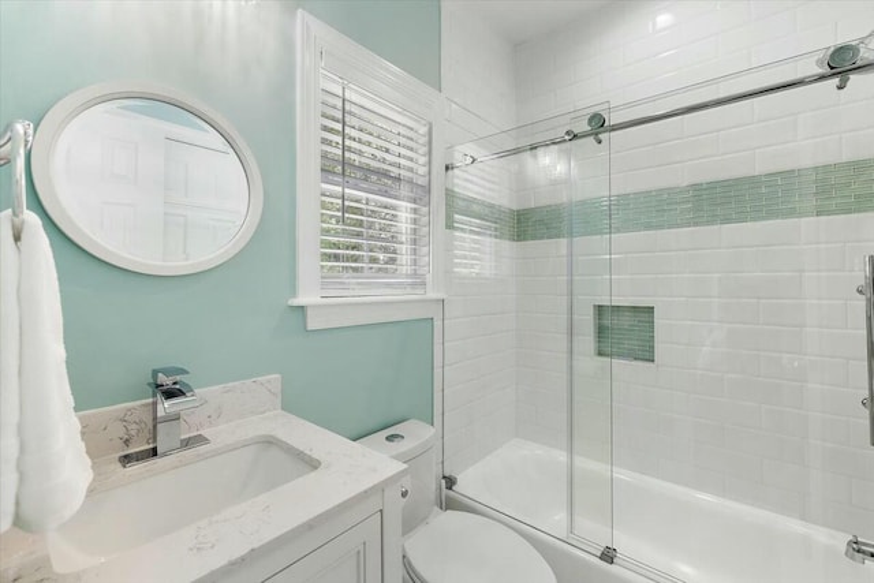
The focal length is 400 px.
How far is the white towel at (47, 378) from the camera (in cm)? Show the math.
Edges: (39, 217), (33, 532)
True span ≈ 39.2 cm
Apparent span = √((39 - 33)² + (532 - 217)²) = 315 px
Depth = focal length × true span / apparent span = 400 × 39.2 / 315 = 49.8 cm
